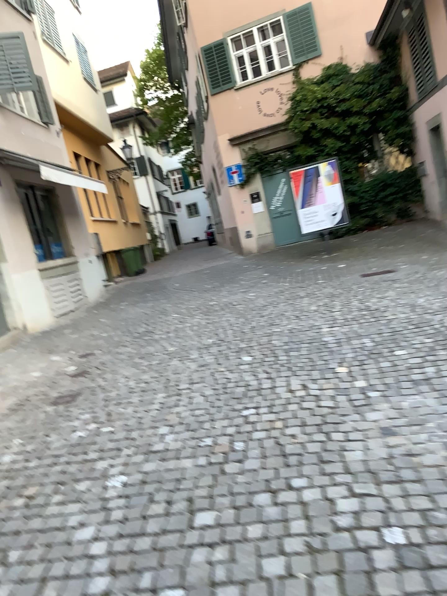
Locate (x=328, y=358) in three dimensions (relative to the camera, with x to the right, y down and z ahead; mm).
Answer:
(883, 559, 4125)

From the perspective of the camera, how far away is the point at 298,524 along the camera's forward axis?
210 centimetres

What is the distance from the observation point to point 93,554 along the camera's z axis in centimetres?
217

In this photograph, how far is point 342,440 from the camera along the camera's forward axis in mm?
2736

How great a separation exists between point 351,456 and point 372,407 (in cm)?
61

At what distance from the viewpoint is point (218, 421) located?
10.8 ft

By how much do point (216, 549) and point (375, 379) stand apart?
190 cm

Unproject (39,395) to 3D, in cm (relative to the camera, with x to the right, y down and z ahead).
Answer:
(-164, 94, 443)

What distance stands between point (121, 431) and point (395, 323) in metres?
2.75

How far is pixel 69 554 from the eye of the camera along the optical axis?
2.19 metres

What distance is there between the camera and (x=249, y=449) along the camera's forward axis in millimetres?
2826

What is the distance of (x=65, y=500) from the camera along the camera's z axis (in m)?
2.66

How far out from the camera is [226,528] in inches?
85.2

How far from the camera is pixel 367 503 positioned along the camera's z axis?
2156mm

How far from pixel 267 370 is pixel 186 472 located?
1564 mm

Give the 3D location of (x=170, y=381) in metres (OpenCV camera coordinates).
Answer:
(-0.45, 0.78, 4.28)

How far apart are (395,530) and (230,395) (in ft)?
6.08
